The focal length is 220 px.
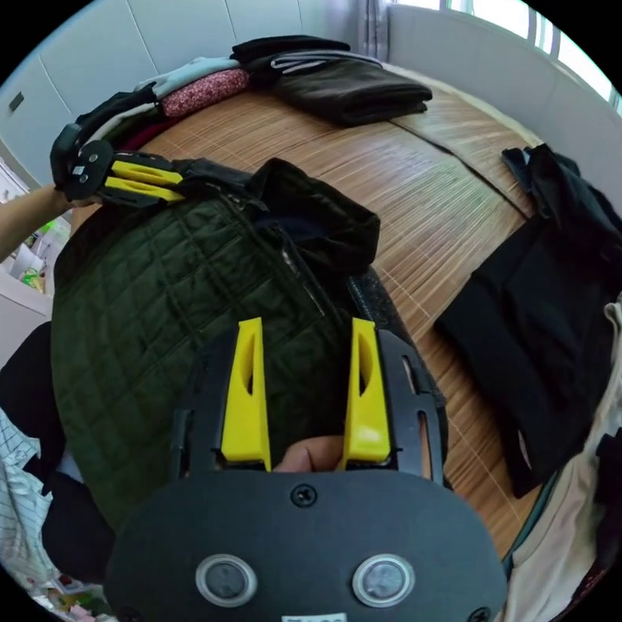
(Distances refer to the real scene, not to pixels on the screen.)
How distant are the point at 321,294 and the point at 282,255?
0.190 feet

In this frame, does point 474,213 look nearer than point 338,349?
No

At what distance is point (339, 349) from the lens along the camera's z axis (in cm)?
18.3

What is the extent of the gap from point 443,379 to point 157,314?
1.028ft

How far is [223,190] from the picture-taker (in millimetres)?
258

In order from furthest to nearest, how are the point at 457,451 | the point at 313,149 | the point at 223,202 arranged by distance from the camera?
the point at 313,149
the point at 223,202
the point at 457,451

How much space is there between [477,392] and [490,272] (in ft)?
0.501

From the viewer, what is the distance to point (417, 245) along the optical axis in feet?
0.873

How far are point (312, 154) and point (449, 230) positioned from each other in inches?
10.75

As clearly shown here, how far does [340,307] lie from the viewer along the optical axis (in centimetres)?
20.4

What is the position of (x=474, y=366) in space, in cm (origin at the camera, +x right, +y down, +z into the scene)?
(17.1, 5.3, 18.4)

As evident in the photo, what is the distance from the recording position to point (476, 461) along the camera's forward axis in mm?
164

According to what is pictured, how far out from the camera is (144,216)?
10.25 inches

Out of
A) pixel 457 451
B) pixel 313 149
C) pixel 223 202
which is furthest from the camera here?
pixel 313 149

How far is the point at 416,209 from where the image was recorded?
29.2 cm

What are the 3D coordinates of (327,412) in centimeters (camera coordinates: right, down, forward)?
(1.3, 8.1, 16.3)

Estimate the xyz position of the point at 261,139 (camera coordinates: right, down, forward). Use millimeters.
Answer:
(-105, -378, 393)

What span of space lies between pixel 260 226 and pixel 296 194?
0.068 meters

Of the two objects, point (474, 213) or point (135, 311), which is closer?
point (135, 311)

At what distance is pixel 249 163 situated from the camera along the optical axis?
0.350 metres

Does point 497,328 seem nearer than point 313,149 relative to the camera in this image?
Yes

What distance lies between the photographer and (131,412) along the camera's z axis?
162 mm

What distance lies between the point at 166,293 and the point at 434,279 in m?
0.313
